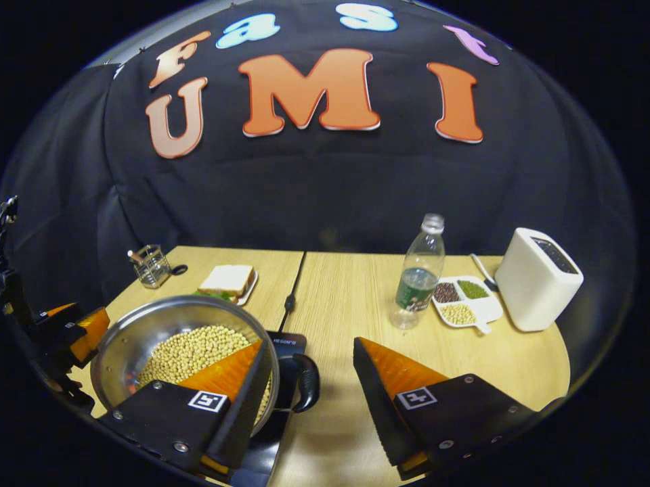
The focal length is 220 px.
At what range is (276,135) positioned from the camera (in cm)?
54.4

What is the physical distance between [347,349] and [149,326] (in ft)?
1.011

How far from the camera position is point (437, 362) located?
26.6 centimetres

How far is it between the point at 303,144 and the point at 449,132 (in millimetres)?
409

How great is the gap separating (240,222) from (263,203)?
0.106 meters

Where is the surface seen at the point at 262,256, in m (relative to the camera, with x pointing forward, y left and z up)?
(0.599, 0.172, -0.039)

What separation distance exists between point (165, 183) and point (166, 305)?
629mm

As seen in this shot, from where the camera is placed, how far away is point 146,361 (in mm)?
190

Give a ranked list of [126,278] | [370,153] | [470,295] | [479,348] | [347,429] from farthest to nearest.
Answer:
1. [126,278]
2. [370,153]
3. [470,295]
4. [479,348]
5. [347,429]

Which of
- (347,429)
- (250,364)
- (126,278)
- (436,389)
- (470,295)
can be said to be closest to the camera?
(436,389)

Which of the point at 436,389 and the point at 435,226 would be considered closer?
the point at 436,389

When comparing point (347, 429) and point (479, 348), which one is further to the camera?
point (479, 348)

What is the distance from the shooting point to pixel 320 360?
11.38 inches

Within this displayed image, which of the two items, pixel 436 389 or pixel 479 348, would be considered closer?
pixel 436 389

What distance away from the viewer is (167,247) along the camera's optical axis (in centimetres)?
77.2

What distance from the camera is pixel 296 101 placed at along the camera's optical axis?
49.1cm

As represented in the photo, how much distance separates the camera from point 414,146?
1.702 feet

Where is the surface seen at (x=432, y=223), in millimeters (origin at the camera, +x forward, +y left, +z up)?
(261, -137, 31)

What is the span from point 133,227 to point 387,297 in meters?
0.972

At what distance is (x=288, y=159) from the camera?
0.570 metres

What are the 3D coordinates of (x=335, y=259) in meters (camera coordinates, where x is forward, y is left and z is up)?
(0.579, -0.028, -0.046)

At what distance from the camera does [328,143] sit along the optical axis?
21.48 inches

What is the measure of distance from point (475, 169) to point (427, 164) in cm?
16.1
